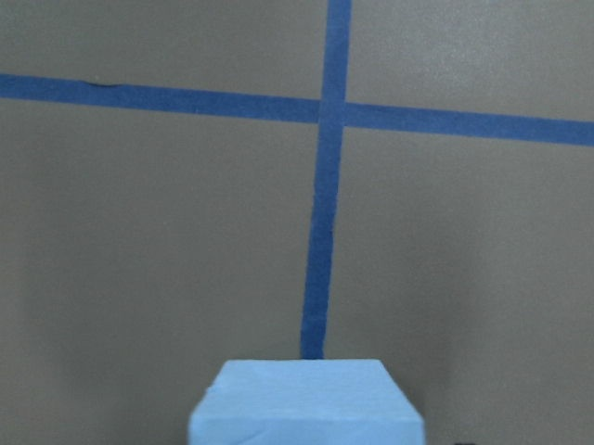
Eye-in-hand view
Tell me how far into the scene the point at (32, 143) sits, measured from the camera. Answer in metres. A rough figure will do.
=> 0.17 m
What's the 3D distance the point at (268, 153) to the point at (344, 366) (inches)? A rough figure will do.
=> 3 in
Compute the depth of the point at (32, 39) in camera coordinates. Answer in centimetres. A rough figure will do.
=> 17 cm
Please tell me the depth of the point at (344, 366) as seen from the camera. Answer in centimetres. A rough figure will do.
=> 14 cm
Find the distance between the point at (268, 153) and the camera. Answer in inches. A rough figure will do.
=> 7 in
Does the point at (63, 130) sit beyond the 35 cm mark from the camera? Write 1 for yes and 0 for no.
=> 0
